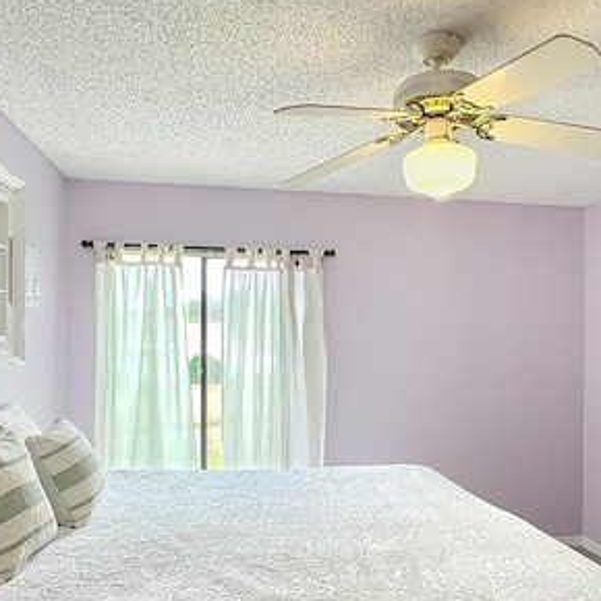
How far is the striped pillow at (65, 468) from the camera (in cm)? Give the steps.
Edges: (51, 425), (89, 518)
Actual span ≈ 36.1 cm
Span in pixels = sqrt((89 - 51)^2 + (518 - 425)^2) = 100 px
Focal length ≈ 570 px
Depth = focal length * actual span / span in pixels = 570 * 36.1 / 100 = 205.8 cm
